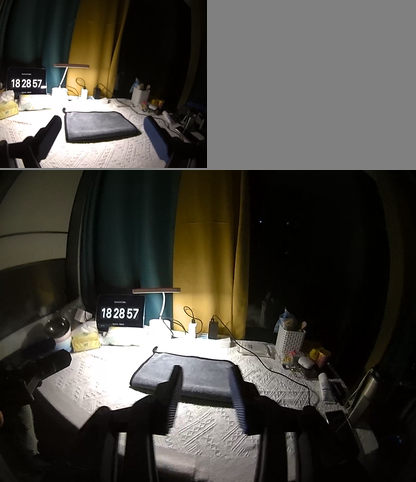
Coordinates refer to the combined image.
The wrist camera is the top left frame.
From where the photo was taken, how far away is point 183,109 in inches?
6.46

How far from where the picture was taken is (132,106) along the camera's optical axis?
710 mm

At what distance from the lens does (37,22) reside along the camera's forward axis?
485 millimetres

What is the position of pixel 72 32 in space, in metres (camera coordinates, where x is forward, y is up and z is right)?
(0.566, 0.306, -0.177)

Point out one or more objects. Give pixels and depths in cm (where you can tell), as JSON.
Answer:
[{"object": "grey towel", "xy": [98, 125], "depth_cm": 44.1}, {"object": "white knitted table cover", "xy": [85, 156], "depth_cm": 27.5}, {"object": "lit desk lamp", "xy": [71, 66], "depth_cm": 42.5}, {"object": "clock screen", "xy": [26, 83], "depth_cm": 49.6}, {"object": "tissue box", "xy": [5, 110]}]

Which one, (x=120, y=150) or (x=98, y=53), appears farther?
(x=98, y=53)

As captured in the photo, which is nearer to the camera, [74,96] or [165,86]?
[74,96]

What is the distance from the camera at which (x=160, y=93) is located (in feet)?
3.295

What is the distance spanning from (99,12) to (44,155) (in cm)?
66.3

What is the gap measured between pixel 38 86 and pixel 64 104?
7.20 inches

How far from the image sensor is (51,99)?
52.5cm

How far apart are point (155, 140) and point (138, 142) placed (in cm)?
36.3

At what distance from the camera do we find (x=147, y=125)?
10.0cm

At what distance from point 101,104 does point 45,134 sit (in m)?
0.610

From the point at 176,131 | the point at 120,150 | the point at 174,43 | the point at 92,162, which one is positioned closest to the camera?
the point at 92,162

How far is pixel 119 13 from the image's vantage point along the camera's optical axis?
0.567 meters

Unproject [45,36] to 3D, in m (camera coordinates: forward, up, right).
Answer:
(0.525, 0.284, -0.341)

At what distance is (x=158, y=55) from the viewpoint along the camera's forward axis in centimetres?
87.3
